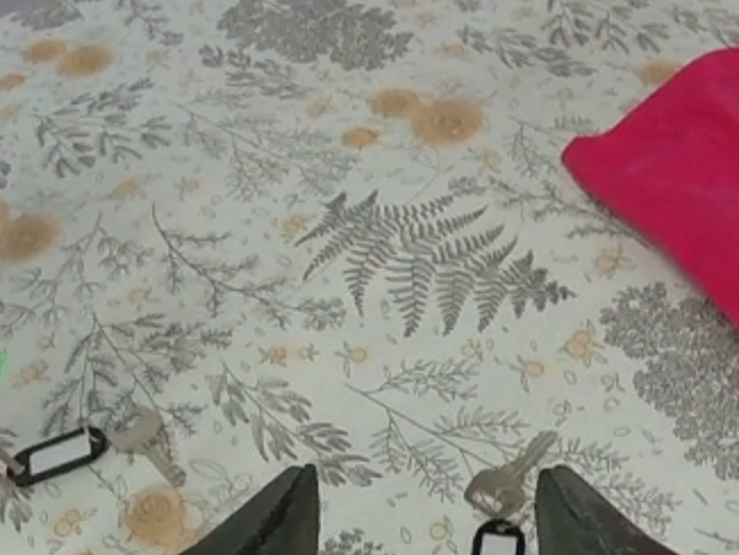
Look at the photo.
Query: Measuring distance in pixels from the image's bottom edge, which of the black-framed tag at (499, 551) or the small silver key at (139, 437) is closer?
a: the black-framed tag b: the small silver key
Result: a
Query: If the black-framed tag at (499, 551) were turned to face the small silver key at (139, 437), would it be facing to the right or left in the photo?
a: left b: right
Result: a
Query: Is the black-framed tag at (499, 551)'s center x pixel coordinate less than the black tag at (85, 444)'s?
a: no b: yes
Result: a
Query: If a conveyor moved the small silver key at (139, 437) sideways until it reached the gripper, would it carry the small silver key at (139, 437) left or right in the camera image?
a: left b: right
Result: b
